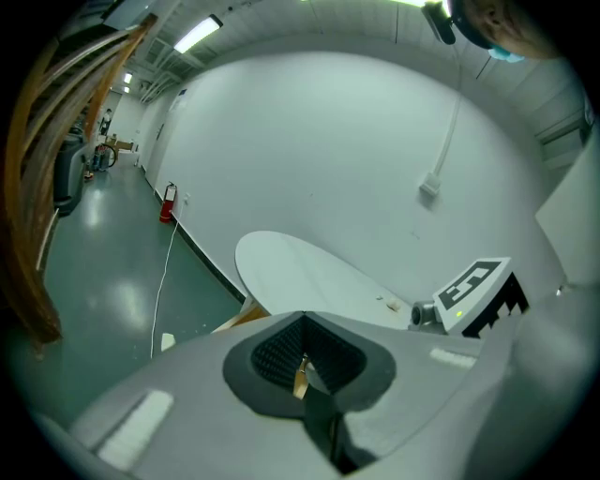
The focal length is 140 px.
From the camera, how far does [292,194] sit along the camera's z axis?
79.8cm

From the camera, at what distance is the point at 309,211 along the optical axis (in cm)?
77.4

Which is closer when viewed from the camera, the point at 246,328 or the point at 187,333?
the point at 246,328

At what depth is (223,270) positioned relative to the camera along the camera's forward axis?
1065 mm

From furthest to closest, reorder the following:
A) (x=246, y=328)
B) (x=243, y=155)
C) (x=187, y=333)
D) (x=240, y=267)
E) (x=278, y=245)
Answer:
(x=243, y=155) → (x=187, y=333) → (x=278, y=245) → (x=240, y=267) → (x=246, y=328)

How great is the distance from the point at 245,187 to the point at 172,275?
87.2 centimetres

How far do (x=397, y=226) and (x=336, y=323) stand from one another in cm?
72.4

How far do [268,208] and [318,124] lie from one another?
0.60 metres

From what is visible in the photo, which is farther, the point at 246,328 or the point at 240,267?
the point at 240,267

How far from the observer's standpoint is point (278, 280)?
29.6 centimetres

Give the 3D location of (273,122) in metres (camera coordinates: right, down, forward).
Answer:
(-0.190, -0.823, 0.788)

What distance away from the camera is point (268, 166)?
2.730 feet

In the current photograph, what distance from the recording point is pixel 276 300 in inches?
9.38

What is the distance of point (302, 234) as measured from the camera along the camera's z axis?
31.63 inches

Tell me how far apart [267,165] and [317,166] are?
0.33 metres

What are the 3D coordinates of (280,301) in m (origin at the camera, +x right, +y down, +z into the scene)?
(-0.037, 0.106, 0.243)

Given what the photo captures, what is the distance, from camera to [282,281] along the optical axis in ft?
0.99
